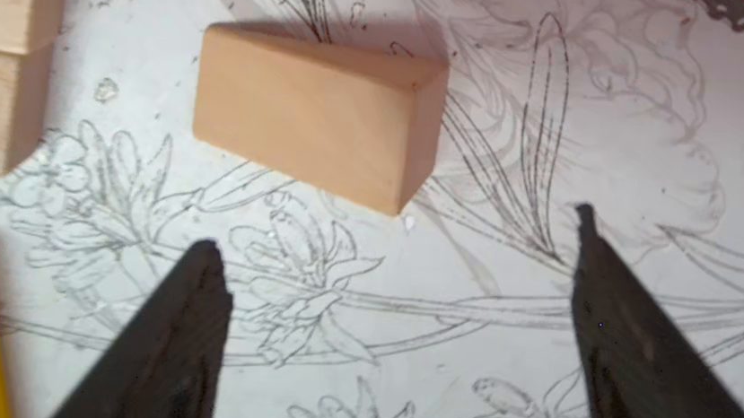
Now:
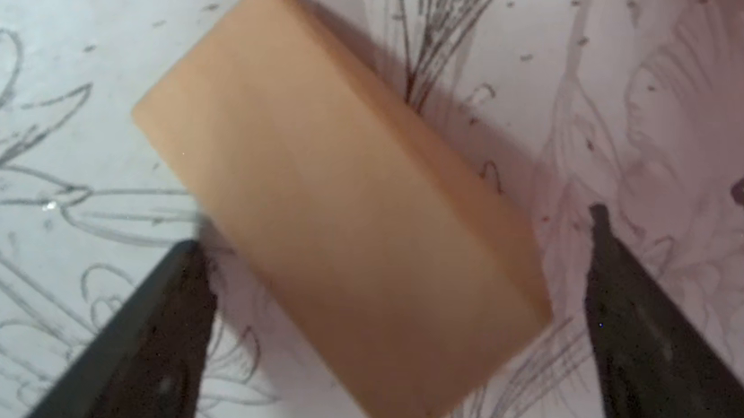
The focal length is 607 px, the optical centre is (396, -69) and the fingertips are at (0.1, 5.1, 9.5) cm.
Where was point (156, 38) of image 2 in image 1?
[181, 91]
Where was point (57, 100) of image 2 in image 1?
[160, 150]
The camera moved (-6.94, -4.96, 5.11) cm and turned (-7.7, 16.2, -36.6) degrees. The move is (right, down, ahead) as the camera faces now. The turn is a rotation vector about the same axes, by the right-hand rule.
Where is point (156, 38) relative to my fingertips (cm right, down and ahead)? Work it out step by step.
Match in image 1: (181, 91)
Lens distortion: small
Corrected for the turn = (181, 91) rotated by (7.7, -16.2, 36.6) degrees = (-64, -212)
Shift in y = -212 - 38 = -250 px
Pixels from centre = -212 - (-69) = -143 px
Depth = (focal length * move down - pixels from centre * move ahead) / shift = (607 * (-4.96) - (-143) * 5.11) / (-250) = (-3010.72 - (-730.73)) / (-250) = -2279.99 / (-250) = 9.1 cm
Right of the camera = (x - centre x) * depth / focal length = (156 - 396) * 9.1 / 607 = -3.6 cm
Down from the camera = (y - centre y) * depth / focal length = (38 - (-69)) * 9.1 / 607 = 1.6 cm
From the fingertips = (right, down, depth) - fingertips = (-3.6, 1.6, 9.1) - (0.1, 5.1, 9.5) = (-3.7, -3.5, -0.4) cm
If I closed now, would that point be between the fingertips? no
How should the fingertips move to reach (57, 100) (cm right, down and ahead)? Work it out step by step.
Match in image 1: (160, 150)
Lens distortion: small
Corrected for the turn = (160, 150) rotated by (7.7, -16.2, 36.6) degrees = (-129, -172)
Shift in y = -172 - 100 = -272 px
Pixels from centre = -172 - (-69) = -103 px
Depth = (focal length * move down - pixels from centre * move ahead) / shift = (607 * (-4.96) - (-103) * 5.11) / (-272) = (-3010.72 - (-526.33)) / (-272) = -2484.39 / (-272) = 9.1 cm
Right of the camera = (x - centre x) * depth / focal length = (57 - 396) * 9.1 / 607 = -5.1 cm
Down from the camera = (y - centre y) * depth / focal length = (100 - (-69)) * 9.1 / 607 = 2.5 cm
From the fingertips = (right, down, depth) - fingertips = (-5.1, 2.5, 9.1) - (0.1, 5.1, 9.5) = (-5.2, -2.6, -0.4) cm
If I closed now, would that point be between the fingertips? no
